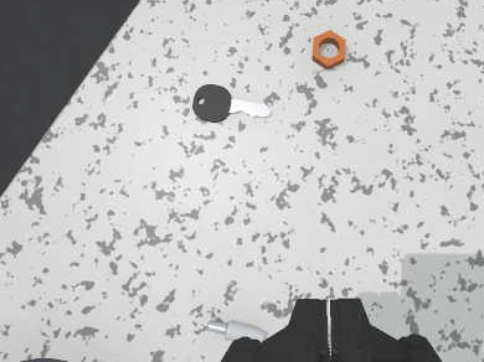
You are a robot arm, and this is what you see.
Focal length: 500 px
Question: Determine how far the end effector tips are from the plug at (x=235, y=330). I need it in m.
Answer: 0.131 m

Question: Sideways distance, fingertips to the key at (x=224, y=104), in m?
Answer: left 0.060 m

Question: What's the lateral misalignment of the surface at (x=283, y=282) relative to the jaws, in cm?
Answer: left 2.3 cm

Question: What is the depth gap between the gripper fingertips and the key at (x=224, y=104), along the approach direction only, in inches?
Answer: 5.9 in

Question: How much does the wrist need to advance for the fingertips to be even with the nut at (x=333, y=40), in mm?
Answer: 166 mm

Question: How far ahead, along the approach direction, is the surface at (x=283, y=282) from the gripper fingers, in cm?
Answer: 11.1 cm

